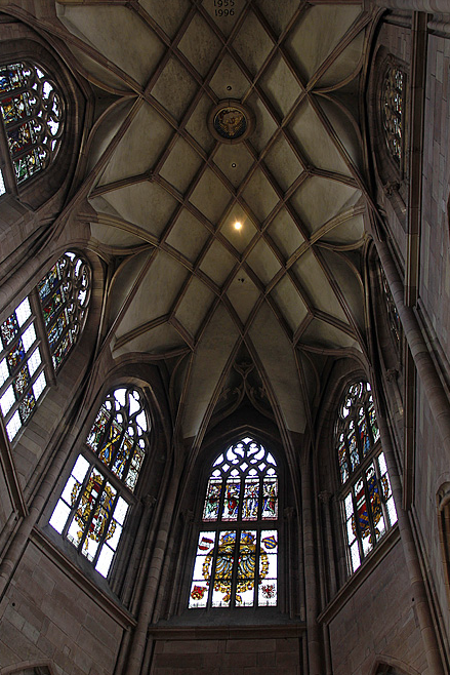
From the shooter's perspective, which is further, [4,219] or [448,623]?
[4,219]

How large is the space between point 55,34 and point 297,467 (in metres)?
10.0

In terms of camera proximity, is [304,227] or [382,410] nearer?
[382,410]

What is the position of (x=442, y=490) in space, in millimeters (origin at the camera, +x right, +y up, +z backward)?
(2629, -1854, -8209)

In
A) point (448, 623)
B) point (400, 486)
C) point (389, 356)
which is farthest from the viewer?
point (389, 356)

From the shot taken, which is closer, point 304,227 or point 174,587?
point 174,587

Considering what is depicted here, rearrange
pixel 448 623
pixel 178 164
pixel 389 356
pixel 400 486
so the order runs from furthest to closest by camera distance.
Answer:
pixel 178 164
pixel 389 356
pixel 400 486
pixel 448 623

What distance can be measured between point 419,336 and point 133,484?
8.14 m

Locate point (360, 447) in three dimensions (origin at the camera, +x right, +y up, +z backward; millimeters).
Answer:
(2793, -2276, -14034)

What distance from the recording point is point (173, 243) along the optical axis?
16.3m

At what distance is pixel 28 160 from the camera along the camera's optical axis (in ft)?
41.5

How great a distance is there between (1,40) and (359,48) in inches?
250

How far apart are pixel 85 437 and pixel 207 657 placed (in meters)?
4.66

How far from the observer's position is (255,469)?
53.4 ft

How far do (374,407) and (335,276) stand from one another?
3333 millimetres

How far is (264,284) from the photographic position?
17178 millimetres

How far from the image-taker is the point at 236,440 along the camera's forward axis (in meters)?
17.1

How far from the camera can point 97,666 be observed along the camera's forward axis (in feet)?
36.0

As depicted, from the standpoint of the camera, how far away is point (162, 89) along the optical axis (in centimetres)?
1480

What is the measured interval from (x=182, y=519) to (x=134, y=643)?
3.40m

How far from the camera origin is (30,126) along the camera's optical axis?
1271 centimetres

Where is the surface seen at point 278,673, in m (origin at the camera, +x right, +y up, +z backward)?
(0.88, -5.56, -11.14)

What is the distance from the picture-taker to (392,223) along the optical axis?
11256mm
